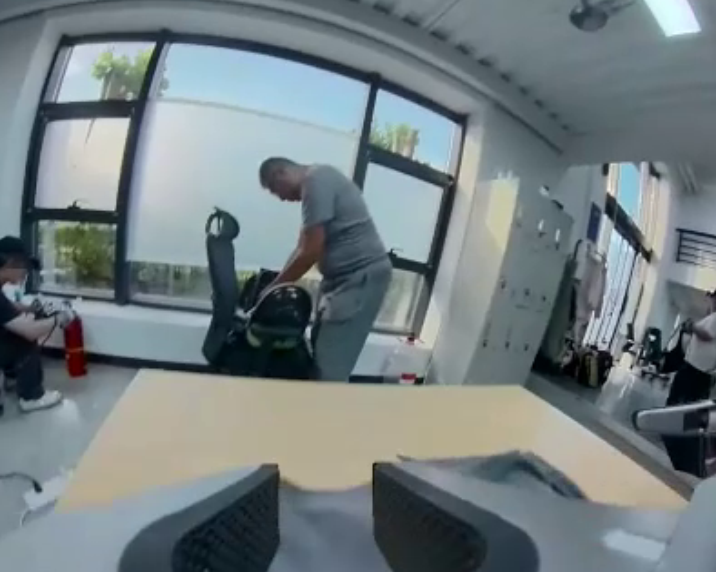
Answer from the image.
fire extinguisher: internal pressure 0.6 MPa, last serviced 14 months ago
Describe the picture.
Beyond a light wooden table, a man in grey bends over a black chair by large windows, with another person crouching by a red cylinder on the left and someone else standing on the far right.
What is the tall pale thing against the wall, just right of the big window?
a set of lockers
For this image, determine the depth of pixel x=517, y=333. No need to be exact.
About 2.1 m from the camera.
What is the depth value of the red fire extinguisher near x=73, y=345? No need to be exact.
1.1 m from the camera.
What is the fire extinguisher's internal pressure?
The fire extinguisher's internal pressure is 0.6 MPa.
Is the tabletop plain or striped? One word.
Plain
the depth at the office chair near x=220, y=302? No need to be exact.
1.2 m, roughly.
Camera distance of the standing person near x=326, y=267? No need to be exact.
Depth: 1.3 m.
